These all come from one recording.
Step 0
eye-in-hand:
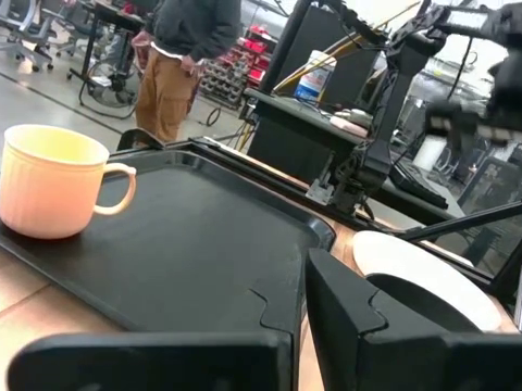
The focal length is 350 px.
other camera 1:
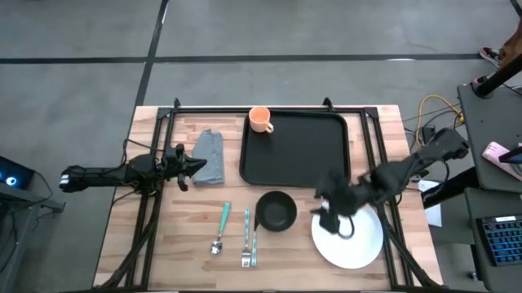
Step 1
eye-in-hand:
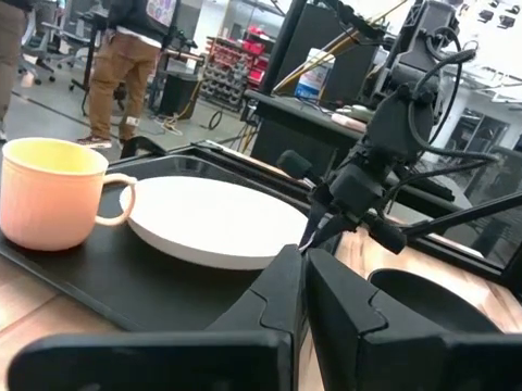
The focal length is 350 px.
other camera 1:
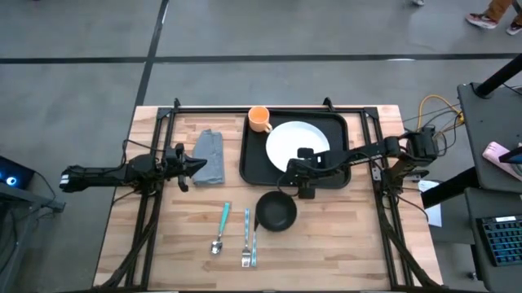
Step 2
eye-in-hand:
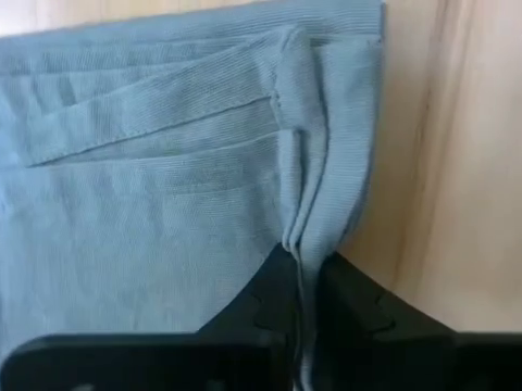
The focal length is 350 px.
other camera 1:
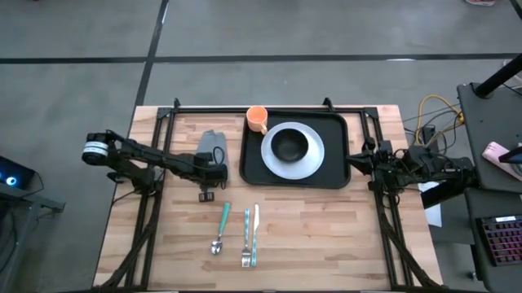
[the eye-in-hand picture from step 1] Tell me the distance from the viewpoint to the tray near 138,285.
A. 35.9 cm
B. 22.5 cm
A. 35.9 cm
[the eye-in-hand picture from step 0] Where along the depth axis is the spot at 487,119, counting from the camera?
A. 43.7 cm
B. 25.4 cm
A. 43.7 cm
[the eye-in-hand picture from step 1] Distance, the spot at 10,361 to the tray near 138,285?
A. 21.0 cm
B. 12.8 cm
B. 12.8 cm
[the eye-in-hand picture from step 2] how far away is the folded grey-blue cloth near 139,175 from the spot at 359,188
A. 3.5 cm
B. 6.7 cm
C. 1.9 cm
B. 6.7 cm
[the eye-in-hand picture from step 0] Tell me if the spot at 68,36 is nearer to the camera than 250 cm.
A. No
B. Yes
A. No
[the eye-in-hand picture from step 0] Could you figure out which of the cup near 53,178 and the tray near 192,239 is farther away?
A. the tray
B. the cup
A. the tray
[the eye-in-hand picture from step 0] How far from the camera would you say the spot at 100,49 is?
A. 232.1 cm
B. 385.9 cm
B. 385.9 cm
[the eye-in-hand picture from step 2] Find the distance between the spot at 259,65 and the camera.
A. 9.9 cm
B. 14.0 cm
A. 9.9 cm
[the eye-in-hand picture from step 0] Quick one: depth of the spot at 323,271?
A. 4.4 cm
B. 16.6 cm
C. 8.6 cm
C. 8.6 cm
